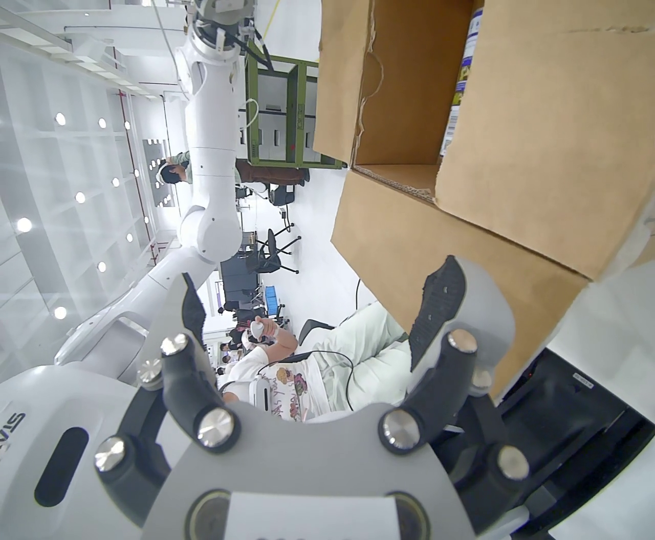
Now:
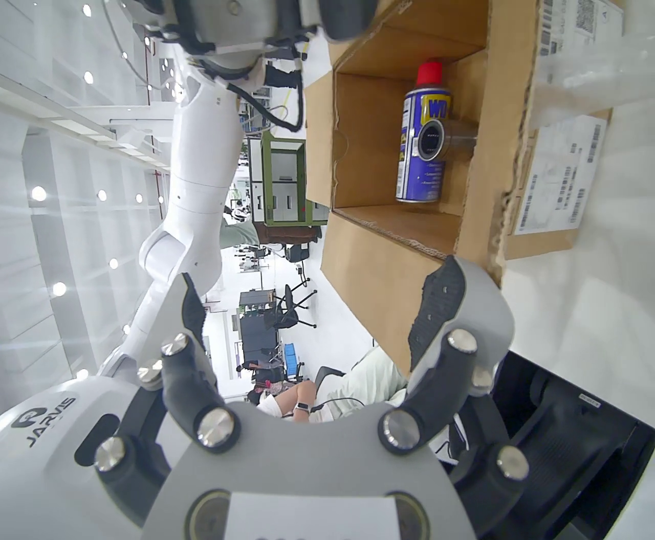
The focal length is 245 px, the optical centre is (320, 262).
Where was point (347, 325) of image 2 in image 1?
[332, 274]
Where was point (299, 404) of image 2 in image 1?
[286, 355]
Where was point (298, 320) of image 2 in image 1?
[280, 265]
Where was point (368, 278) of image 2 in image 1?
[410, 266]
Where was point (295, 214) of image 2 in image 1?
[283, 152]
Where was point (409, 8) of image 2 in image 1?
out of view
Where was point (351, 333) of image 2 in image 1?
[336, 282]
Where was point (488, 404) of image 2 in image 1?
on the gripper
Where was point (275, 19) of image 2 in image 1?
out of view
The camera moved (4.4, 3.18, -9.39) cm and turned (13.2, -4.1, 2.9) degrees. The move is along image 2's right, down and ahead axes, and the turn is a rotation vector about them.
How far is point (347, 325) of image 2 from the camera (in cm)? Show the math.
In image 1: (332, 274)
Lens distortion: small
Without the rotation = (332, 274) rotated by (-13.2, 4.1, -2.9) degrees = (353, 331)
Shift in x = 353 − 347 = 6 px, too small to triangulate
Estimated depth ≈ 245.9 cm
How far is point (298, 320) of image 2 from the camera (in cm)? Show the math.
In image 1: (280, 265)
Lens distortion: small
Without the rotation = (280, 265) rotated by (-13.2, 4.1, -2.9) degrees = (299, 324)
Shift in y = 324 − 320 = 4 px, too small to triangulate
Estimated depth ≈ 365.1 cm
